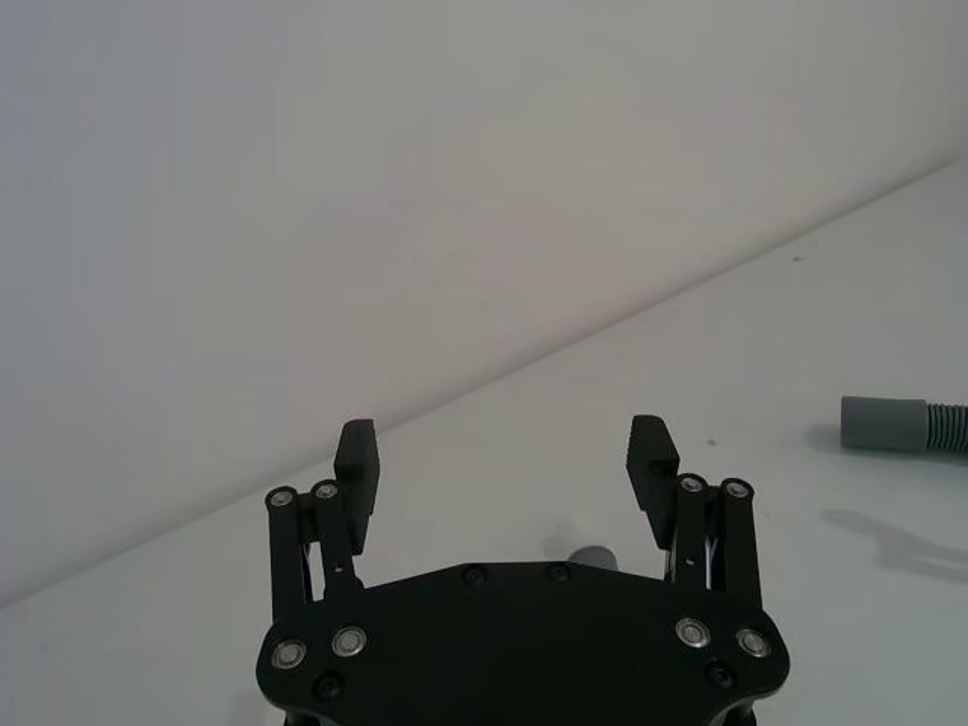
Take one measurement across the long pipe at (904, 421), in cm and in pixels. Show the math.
True size ≈ 2.9 cm
Edge pixels: (902, 453), (906, 400)
Apparent size = √((906 − 902)² + (453 − 400)²) = 53 px
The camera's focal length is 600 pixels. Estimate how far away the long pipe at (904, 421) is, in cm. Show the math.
Distance from the camera = focal length × true size / apparent size = 600 × 2.9 / 53 = 32.8 cm
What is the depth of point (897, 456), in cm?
32.6
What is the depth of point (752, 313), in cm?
48.7
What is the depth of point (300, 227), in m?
0.391
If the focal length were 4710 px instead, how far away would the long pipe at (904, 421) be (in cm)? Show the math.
Distance from the camera = focal length × true size / apparent size = 4710 × 2.9 / 53 = 257.7 cm
